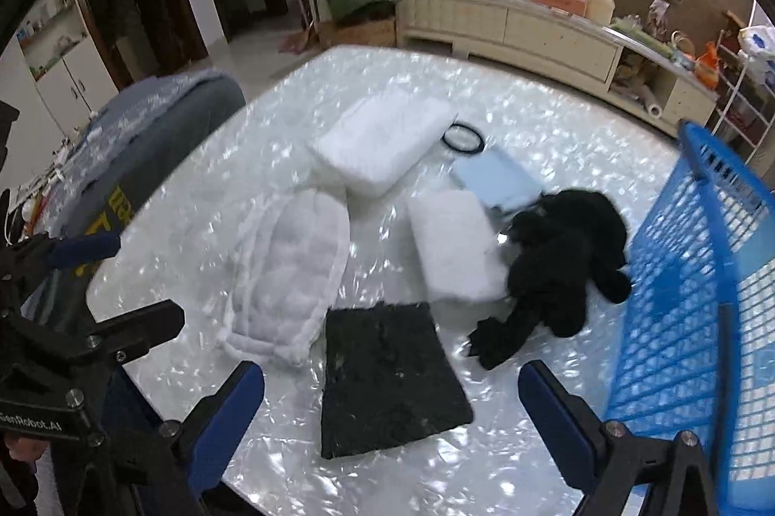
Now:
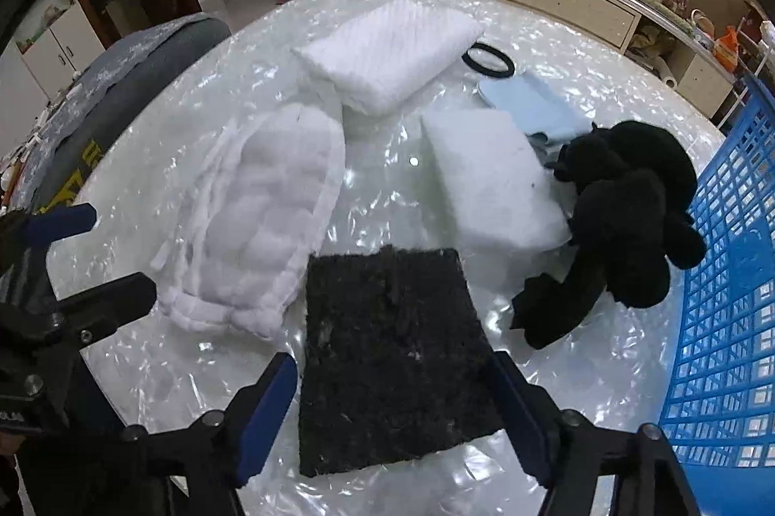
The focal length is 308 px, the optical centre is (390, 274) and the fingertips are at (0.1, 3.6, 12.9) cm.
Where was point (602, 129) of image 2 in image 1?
[549, 196]
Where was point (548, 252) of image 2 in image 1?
[497, 301]
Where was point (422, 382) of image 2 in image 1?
[405, 393]
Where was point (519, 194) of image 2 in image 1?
[474, 259]
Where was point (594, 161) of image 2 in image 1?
[532, 229]
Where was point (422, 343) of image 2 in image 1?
[405, 366]
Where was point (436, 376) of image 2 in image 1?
[414, 389]
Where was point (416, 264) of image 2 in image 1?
[400, 314]
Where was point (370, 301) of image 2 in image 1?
[369, 339]
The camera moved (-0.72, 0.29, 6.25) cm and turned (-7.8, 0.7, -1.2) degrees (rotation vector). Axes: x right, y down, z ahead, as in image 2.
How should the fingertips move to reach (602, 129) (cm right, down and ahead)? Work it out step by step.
In image 1: (549, 196)
Lens distortion: too large to triangulate
Depth ≈ 13.6 cm
Right of the camera ≈ 12.7 cm
Down from the camera ≈ -8.7 cm
From the fingertips = (right, down, depth) − fingertips = (12.7, -8.7, 13.6) − (0.1, 3.6, 12.9) = (12.6, -12.3, 0.7) cm
Is that point where the fingertips would close? no
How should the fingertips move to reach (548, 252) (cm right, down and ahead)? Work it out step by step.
In image 1: (497, 301)
Lens distortion: too large to triangulate
Depth ≈ 14.3 cm
Right of the camera ≈ 8.1 cm
Down from the camera ≈ -1.1 cm
From the fingertips = (right, down, depth) − fingertips = (8.1, -1.1, 14.3) − (0.1, 3.6, 12.9) = (8.0, -4.7, 1.4) cm
Is that point where the fingertips would close? no
